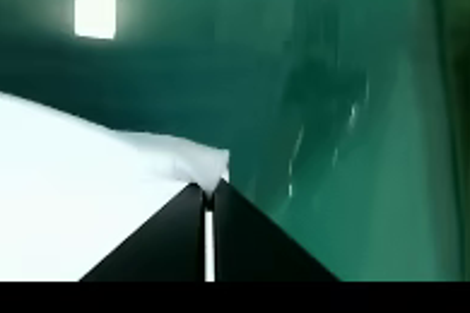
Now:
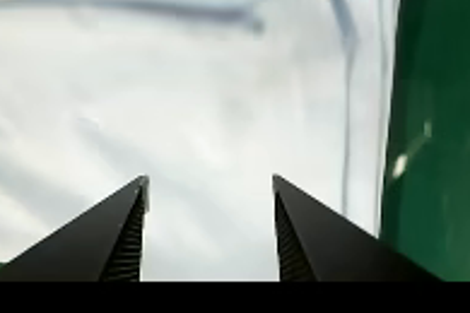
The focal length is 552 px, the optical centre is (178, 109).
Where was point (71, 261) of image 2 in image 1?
on the gripper
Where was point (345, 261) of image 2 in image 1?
on the gripper
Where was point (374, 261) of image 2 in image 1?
on the gripper
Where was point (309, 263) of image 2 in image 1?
on the gripper
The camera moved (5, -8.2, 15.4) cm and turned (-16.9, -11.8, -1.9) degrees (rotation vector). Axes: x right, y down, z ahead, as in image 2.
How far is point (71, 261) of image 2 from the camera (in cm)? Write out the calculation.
Match in image 1: it moves with the camera, so can't triangulate
Estimated depth ≈ 11.1 cm
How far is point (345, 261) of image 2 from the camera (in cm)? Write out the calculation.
Match in image 1: it moves with the camera, so can't triangulate
Estimated depth ≈ 11.3 cm
